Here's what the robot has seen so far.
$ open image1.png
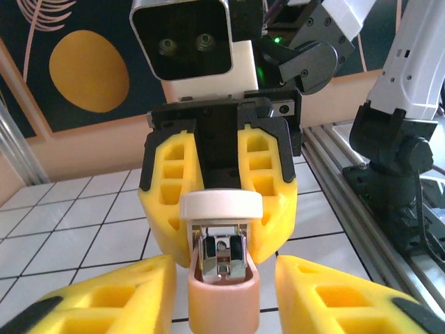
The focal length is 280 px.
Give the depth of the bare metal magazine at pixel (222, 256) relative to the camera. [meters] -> 0.084 metres
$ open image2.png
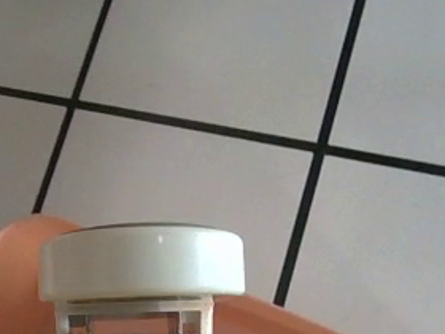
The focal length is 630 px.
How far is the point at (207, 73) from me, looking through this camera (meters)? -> 0.250 metres
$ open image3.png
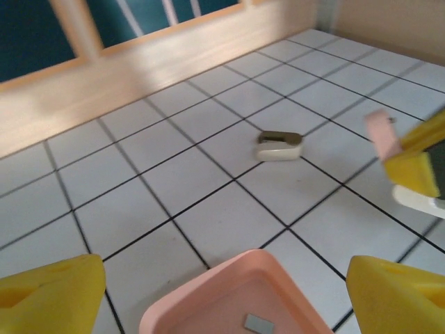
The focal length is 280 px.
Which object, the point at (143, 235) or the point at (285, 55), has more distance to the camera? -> the point at (285, 55)
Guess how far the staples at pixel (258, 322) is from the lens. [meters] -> 0.247 metres
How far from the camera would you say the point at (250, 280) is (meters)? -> 0.278 metres
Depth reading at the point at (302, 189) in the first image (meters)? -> 0.480 metres
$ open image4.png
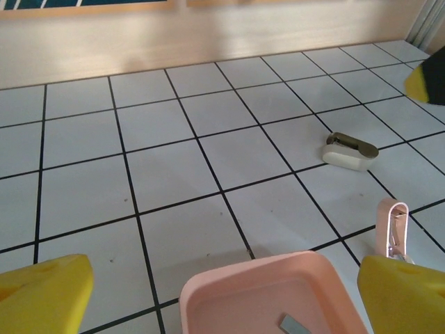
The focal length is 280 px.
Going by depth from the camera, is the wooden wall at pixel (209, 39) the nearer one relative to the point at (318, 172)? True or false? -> false
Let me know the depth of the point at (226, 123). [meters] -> 0.415 metres
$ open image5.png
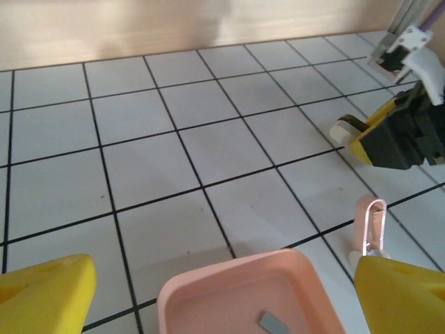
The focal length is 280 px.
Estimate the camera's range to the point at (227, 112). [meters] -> 0.412 metres
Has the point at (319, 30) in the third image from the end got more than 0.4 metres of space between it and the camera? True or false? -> true
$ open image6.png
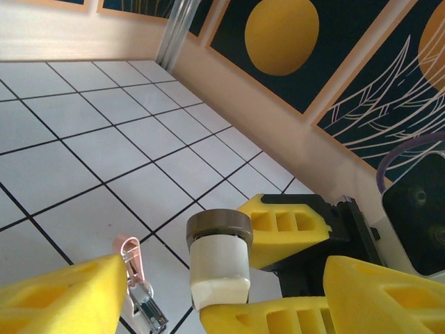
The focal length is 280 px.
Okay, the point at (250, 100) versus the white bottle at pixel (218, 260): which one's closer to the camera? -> the white bottle at pixel (218, 260)
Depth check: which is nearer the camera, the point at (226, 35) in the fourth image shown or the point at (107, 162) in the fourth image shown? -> the point at (107, 162) in the fourth image shown
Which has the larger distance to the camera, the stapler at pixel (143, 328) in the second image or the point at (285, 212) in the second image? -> the point at (285, 212) in the second image
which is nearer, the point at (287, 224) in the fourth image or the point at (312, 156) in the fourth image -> the point at (287, 224) in the fourth image
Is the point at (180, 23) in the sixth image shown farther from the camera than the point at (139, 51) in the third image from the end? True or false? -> true
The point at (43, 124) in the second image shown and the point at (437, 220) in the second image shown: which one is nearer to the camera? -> the point at (437, 220) in the second image shown
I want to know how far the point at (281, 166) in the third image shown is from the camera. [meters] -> 0.388 metres
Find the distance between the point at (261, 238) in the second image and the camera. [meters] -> 0.225 metres
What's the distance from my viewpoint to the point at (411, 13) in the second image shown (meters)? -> 0.245 metres
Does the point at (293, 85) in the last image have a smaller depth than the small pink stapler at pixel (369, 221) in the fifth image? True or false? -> false
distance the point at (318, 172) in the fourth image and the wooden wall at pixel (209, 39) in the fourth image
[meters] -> 0.323 metres
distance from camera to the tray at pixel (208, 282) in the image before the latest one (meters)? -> 0.238 metres
